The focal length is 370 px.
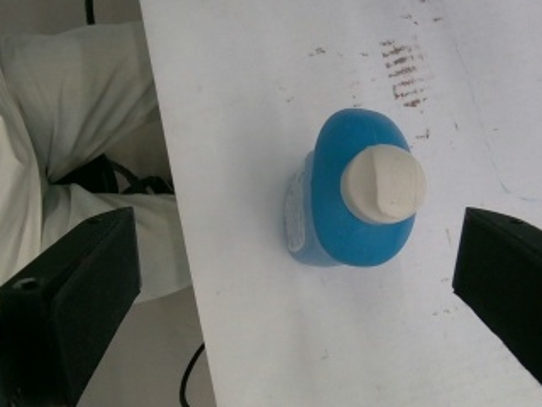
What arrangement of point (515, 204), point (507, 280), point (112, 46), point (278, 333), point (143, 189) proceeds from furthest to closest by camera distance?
point (143, 189)
point (112, 46)
point (515, 204)
point (278, 333)
point (507, 280)

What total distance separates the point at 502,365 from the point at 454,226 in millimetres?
129

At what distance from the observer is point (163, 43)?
0.355 m

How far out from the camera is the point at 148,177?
3.132ft

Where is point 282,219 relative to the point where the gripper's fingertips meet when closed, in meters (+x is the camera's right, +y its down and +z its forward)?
(0.004, 0.008, 0.226)

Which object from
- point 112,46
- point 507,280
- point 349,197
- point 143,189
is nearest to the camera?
point 507,280

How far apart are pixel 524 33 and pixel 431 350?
0.328 m

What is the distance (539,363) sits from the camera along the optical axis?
0.242 ft

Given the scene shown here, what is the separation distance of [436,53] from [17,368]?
0.411m

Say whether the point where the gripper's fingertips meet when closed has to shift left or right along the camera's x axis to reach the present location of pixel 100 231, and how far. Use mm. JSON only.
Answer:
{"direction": "left", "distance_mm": 45}

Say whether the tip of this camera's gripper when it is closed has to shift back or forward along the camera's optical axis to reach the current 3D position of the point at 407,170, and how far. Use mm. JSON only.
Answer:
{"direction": "forward", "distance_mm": 33}

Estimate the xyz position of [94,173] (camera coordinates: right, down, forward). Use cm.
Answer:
(-27.8, -4.7, 57.0)

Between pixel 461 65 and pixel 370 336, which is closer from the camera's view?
pixel 370 336

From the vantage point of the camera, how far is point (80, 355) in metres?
0.068

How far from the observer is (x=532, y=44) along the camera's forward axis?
37.6cm

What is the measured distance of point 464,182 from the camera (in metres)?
0.353

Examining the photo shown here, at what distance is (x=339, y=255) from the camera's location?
0.179 m

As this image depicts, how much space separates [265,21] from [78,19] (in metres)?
0.913

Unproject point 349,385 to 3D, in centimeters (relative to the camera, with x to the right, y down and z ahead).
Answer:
(6.9, 15.9, 32.2)

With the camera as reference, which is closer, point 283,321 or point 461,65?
point 283,321

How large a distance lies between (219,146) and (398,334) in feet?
0.773

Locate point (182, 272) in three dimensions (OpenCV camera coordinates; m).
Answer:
(-0.115, 0.089, 0.473)

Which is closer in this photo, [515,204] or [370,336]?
[370,336]

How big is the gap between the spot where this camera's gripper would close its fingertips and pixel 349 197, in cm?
5.0

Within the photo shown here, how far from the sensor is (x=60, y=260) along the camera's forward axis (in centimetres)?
7.0

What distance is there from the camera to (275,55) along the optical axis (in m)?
0.359

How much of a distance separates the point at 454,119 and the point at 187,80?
26.2 centimetres
